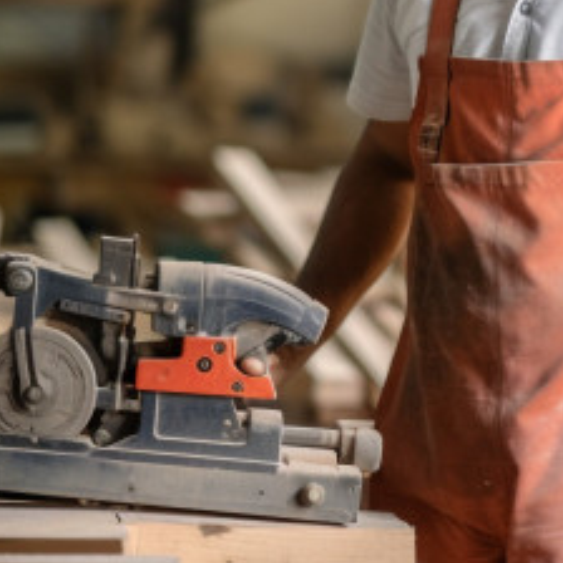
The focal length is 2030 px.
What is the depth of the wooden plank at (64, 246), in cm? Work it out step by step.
Opposite edges: (30, 233), (97, 256)
Actual size: about 19.3 cm
Size in pixels = sqrt((97 - 30)^2 + (256 - 233)^2) = 71 px
Depth = focal length * actual size / size in pixels = 2030 * 19.3 / 71 = 551.8 cm
